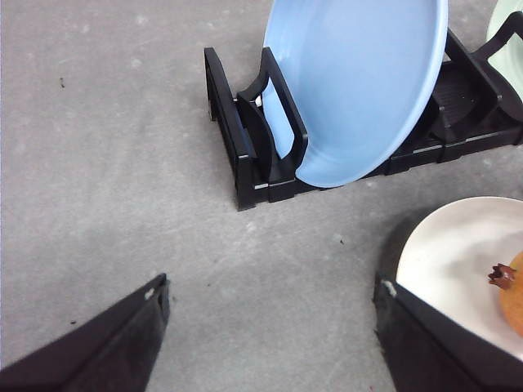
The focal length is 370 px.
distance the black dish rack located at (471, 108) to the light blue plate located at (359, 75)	128 millimetres
